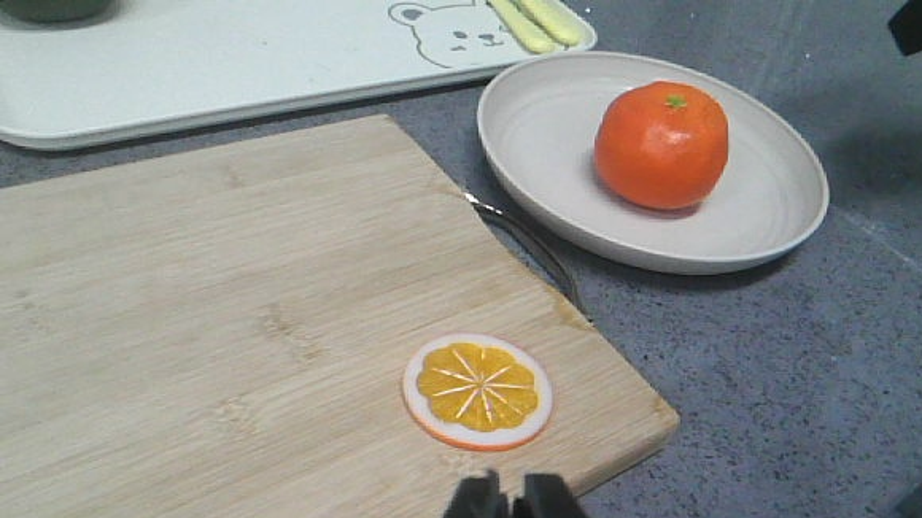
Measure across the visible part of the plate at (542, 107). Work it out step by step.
Actual size ≈ 19.4 cm
Opposite edges: (477, 114), (824, 213)
Size in pixels = √((824 − 477)² + (213 − 114)²) = 361 px
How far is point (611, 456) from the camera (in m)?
0.298
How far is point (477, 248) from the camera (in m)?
0.362
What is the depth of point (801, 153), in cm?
46.2
